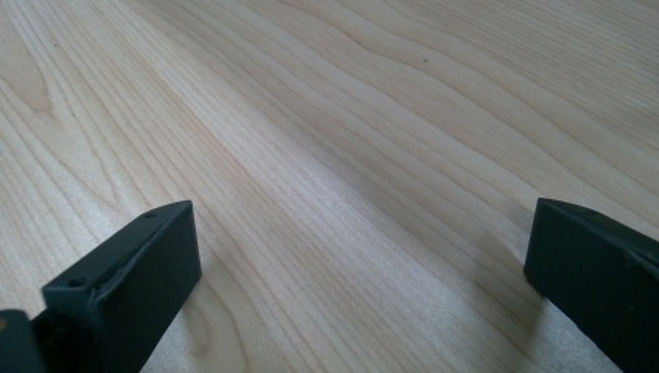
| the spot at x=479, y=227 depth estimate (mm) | 137 |
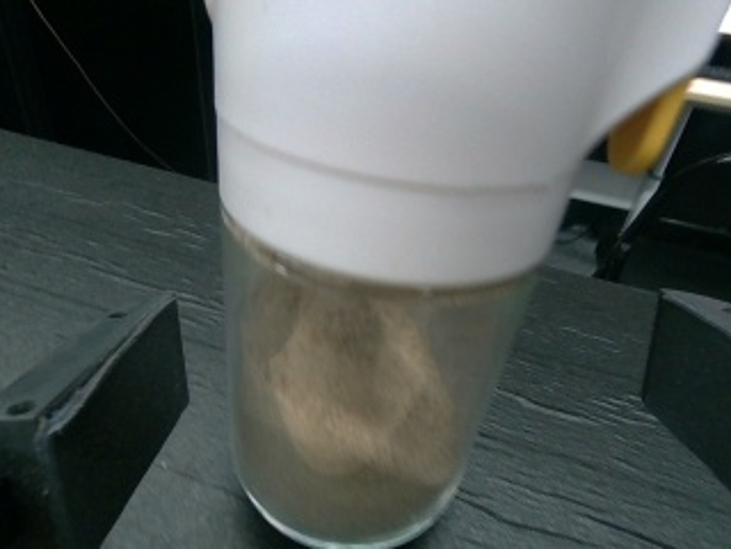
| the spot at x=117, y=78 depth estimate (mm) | 1416 |
